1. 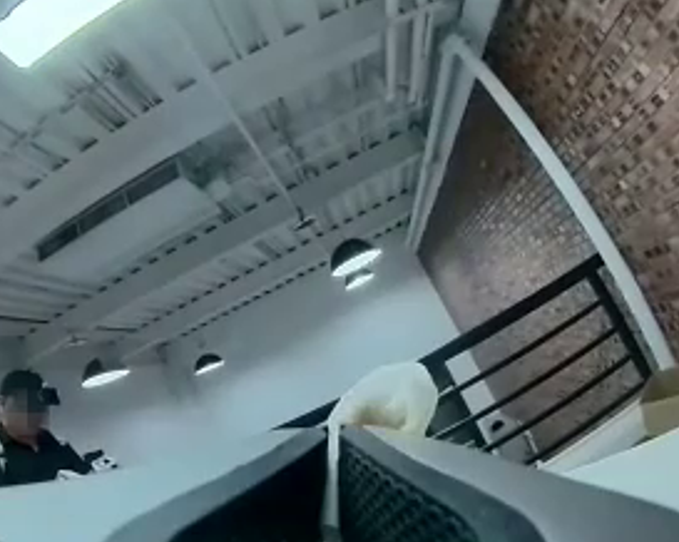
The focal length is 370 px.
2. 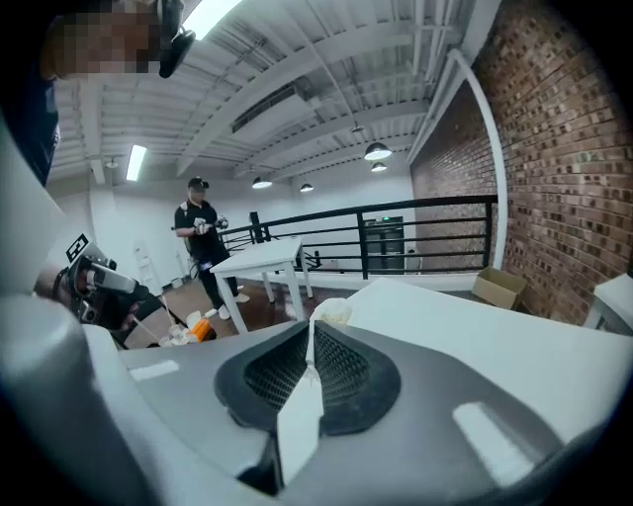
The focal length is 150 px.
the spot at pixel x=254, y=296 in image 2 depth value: 1.89 metres
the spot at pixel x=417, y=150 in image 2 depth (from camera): 2.98 metres
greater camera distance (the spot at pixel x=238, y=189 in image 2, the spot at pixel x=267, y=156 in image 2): The spot at pixel x=238, y=189 in image 2
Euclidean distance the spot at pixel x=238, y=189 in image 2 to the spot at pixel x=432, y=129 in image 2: 4.91 metres
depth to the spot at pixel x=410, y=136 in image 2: 3.02 metres
